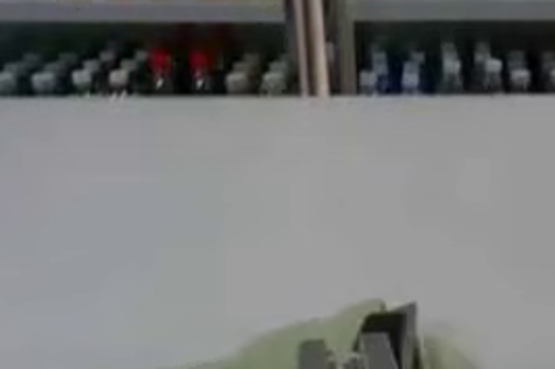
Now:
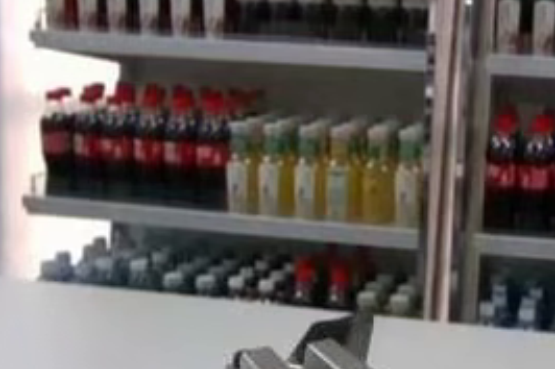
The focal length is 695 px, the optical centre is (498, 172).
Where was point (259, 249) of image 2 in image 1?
[100, 37]
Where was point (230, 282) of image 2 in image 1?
[75, 78]
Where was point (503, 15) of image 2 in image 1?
out of view
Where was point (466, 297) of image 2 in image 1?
[344, 67]
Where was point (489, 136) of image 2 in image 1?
out of view
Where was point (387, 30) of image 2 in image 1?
out of view
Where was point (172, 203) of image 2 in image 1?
out of view
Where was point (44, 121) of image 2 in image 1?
out of view
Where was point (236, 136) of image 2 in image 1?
out of view
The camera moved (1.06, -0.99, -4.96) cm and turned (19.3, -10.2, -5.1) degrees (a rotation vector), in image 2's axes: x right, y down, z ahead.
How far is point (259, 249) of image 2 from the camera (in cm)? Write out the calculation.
Same point in image 1: (100, 37)
Lens distortion: small
Corrected for the turn = (100, 37) rotated by (-19.3, 10.2, 5.1) degrees = (257, 248)
Disparity in x = 257 - 259 = -2 px, too small to triangulate
Estimated depth ~ 167.5 cm
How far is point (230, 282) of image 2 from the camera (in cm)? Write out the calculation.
Same point in image 1: (75, 78)
Lens distortion: small
Corrected for the turn = (75, 78) rotated by (-19.3, 10.2, 5.1) degrees = (228, 283)
Disparity in x = 228 - 230 = -2 px, too small to triangulate
Estimated depth ~ 145.3 cm
